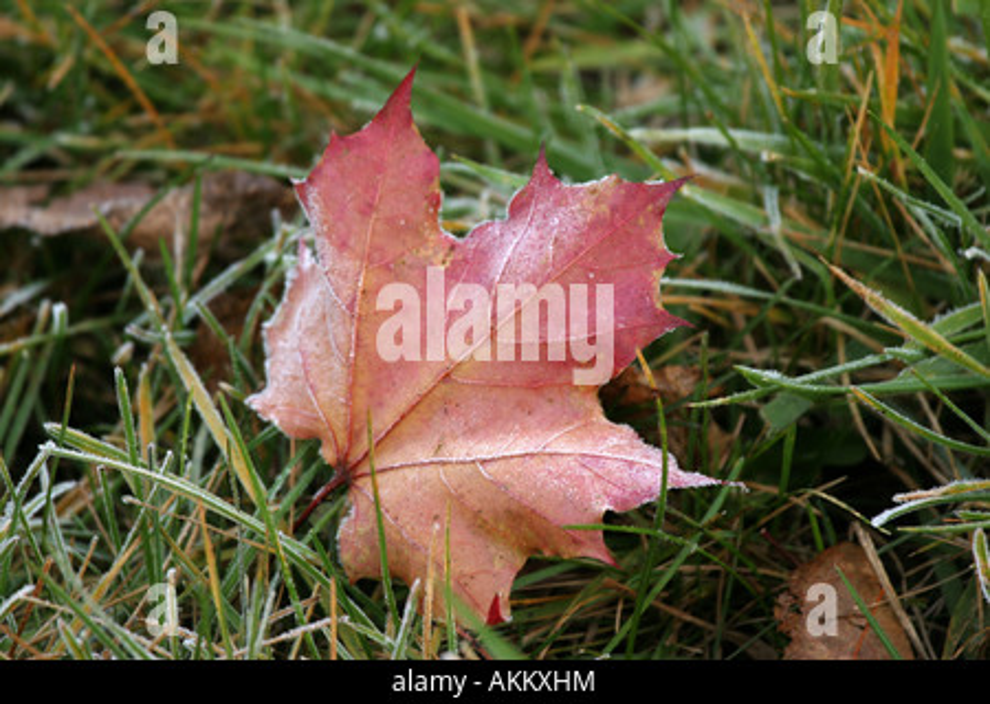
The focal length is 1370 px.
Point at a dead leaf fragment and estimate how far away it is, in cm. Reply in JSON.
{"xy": [837, 610], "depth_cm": 24.8}
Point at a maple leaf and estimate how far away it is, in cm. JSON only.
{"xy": [465, 364], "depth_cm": 24.4}
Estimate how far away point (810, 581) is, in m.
0.250
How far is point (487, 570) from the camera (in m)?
0.237
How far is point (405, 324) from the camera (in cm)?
24.6
